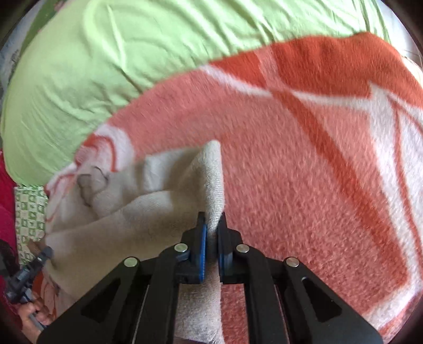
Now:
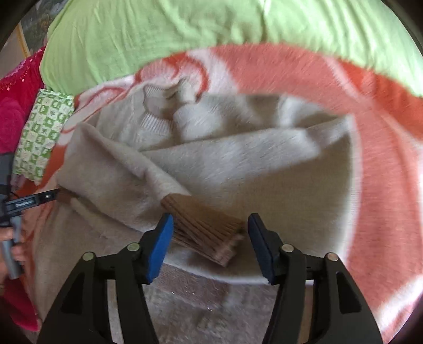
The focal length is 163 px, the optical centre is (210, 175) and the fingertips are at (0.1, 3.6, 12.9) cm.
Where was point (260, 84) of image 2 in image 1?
[152, 137]
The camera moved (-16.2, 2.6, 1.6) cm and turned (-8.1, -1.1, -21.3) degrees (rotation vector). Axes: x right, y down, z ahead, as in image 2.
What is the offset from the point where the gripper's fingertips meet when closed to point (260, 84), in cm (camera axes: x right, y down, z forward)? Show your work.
In image 1: (152, 137)
Lens distortion: too large to triangulate
Depth by eye ~ 25.7 cm
Right of the camera ~ 9.3 cm
Down from the camera ~ -16.9 cm
From the fingertips = (right, down, depth) - fingertips = (9.3, -16.9, 25.7) - (0.1, 3.6, 12.9) = (9.2, -20.5, 12.8) cm
If I closed now, would that point be between the fingertips? no
